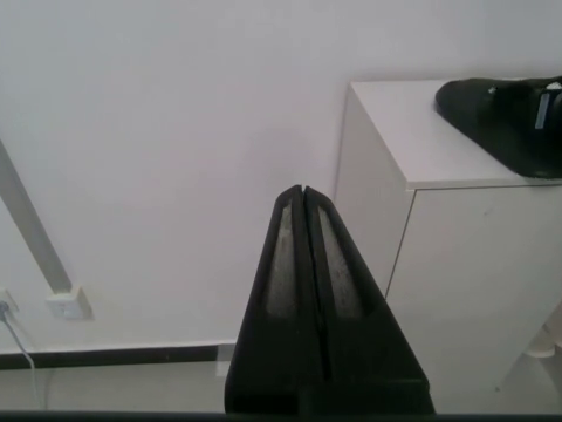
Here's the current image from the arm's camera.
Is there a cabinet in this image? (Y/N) Y
